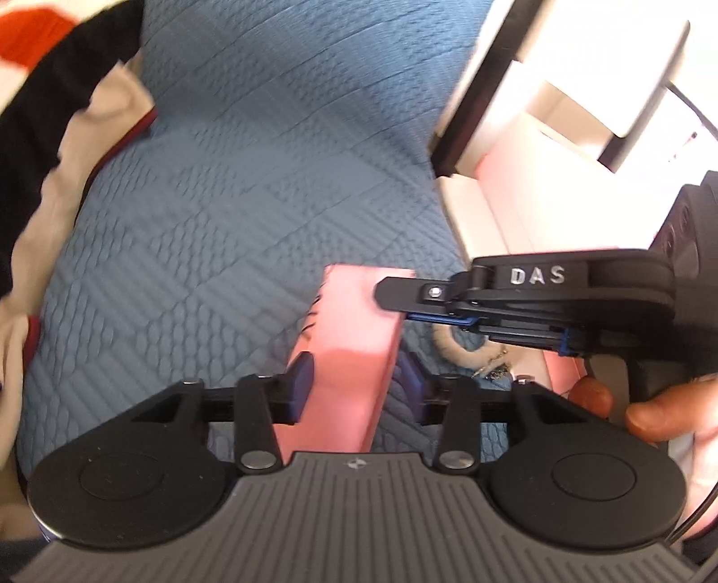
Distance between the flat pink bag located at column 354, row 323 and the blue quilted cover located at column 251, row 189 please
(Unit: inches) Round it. 7in
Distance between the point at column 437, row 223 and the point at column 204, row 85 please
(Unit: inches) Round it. 11in
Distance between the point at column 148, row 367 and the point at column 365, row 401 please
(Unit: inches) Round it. 5in
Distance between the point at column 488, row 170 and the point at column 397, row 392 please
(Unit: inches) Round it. 13in
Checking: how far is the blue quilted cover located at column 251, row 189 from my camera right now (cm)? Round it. 27cm
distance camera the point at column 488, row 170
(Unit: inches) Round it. 16in
